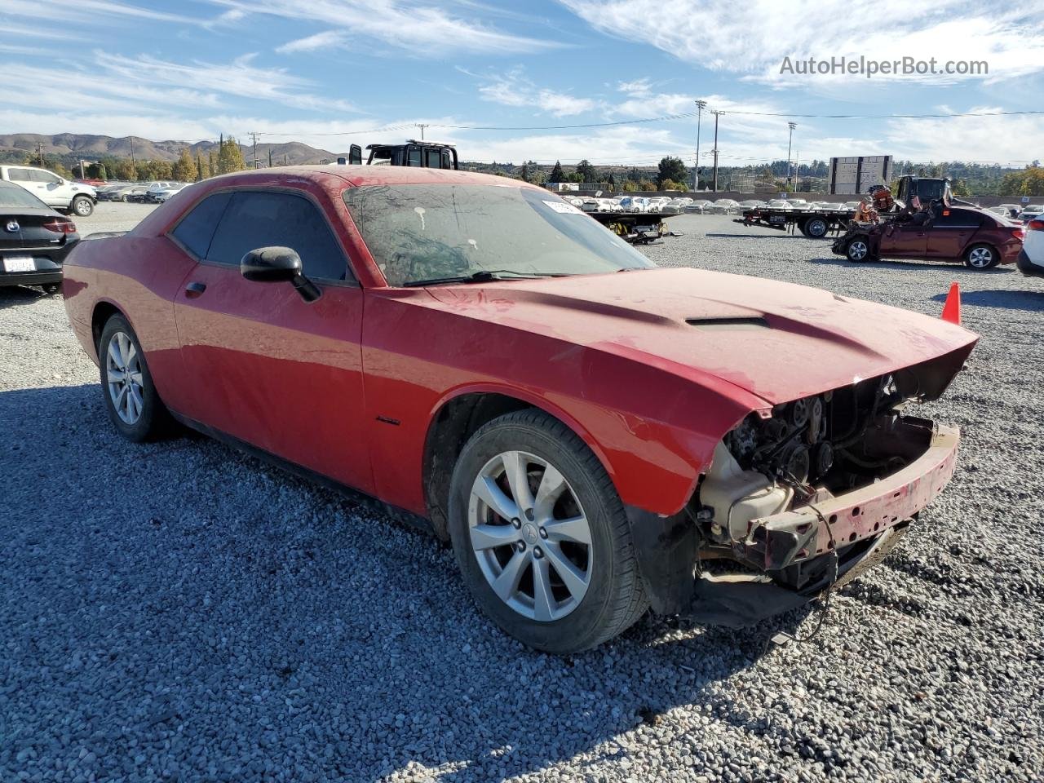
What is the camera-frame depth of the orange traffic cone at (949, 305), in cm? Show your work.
Opposite edges: (954, 281), (954, 324)
Actual span parallel to the image plane ≈ 22.8 cm
Span in the image = 324 − 281 = 43 px
Focal length ≈ 780 px
Depth = focal length × actual span ÷ span in the image = 780 × 22.8 ÷ 43 = 413.6 cm
